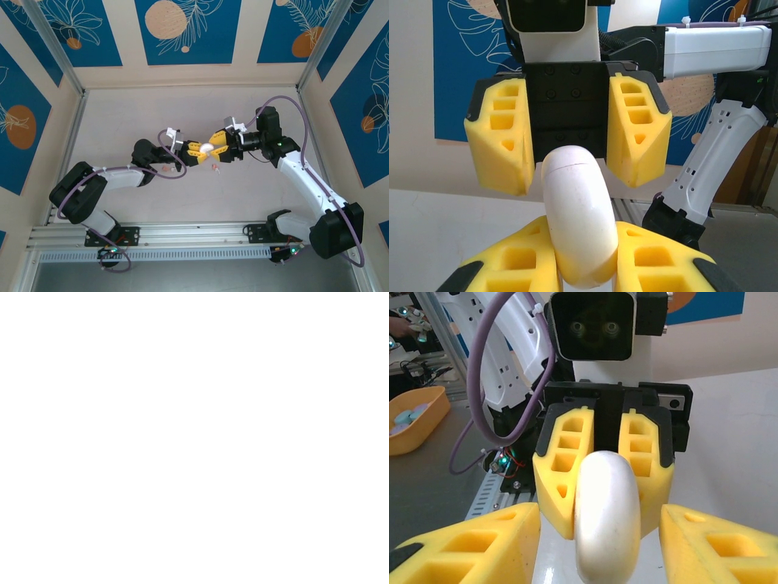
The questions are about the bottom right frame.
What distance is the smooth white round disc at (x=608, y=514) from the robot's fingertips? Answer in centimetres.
1.2
